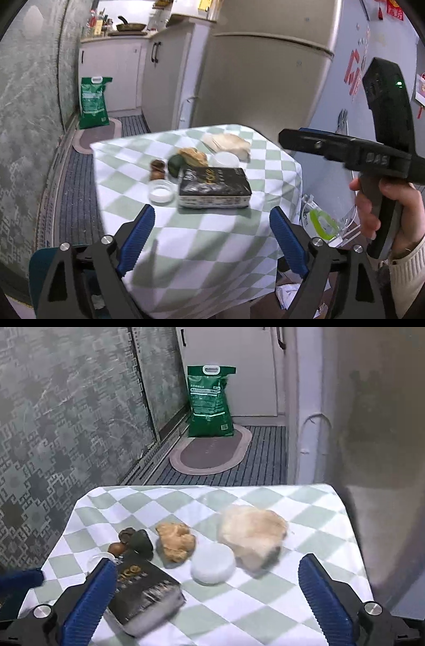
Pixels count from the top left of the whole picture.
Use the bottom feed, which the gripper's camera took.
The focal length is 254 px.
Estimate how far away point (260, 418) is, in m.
1.45
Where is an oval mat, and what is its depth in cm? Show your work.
Position in the image: (208, 452)
Opposite edges: (170, 463), (249, 443)
Size in pixels = √((249 - 170)² + (463 - 443)²) = 81 px
Physical size ≈ 42.4 cm
Distance = focal length · physical size / size in pixels = 254 · 42.4 / 81 = 133.0 cm
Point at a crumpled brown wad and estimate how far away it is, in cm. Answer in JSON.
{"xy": [175, 541], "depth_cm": 23.0}
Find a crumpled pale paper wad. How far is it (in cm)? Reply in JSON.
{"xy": [253, 532], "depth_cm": 21.3}
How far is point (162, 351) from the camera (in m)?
1.22
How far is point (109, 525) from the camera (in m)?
0.28
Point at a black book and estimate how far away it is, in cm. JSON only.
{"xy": [141, 594], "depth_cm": 16.4}
